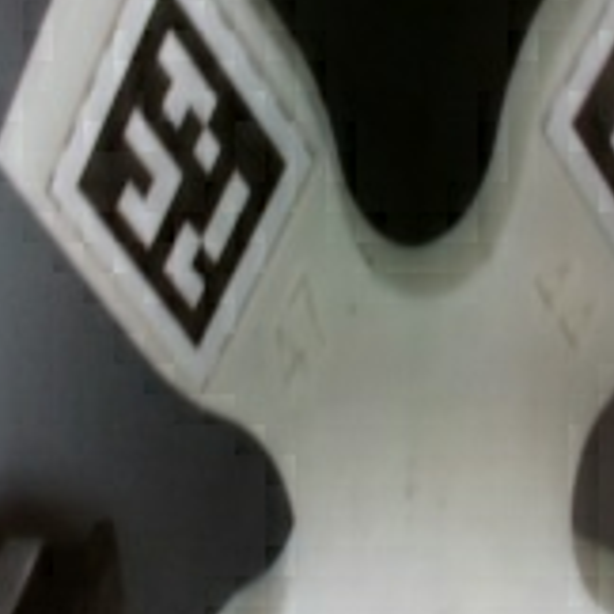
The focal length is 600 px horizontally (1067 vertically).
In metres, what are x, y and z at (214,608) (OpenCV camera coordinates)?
(-0.021, 0.039, 0.141)

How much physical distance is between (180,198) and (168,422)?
58 millimetres

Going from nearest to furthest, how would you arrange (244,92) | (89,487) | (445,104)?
(244,92), (445,104), (89,487)

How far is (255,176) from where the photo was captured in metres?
0.08

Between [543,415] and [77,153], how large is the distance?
0.07 m

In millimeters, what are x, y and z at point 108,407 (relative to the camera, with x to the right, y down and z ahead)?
(-43, 12, 132)

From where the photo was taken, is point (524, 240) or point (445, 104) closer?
point (524, 240)

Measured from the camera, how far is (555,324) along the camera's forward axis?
0.08 meters

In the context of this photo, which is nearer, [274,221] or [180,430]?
[274,221]

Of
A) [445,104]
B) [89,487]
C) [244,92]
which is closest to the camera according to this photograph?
[244,92]

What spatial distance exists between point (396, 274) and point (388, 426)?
12mm

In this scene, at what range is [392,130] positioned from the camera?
117mm

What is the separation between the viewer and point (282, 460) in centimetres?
8.7

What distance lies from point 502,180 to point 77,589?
0.06 metres

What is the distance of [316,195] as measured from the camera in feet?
0.26

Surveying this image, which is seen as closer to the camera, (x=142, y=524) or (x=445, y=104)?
(x=445, y=104)

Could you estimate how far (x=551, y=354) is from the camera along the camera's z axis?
0.08 meters

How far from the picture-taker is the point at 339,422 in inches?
3.37

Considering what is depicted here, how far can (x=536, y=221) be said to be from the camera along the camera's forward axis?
0.08 meters

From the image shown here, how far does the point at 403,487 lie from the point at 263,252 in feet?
0.09

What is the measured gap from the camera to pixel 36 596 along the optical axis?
0.247 feet

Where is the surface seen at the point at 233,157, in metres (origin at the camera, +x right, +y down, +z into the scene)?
(-0.010, -0.011, 0.079)

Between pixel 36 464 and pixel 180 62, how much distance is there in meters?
0.08
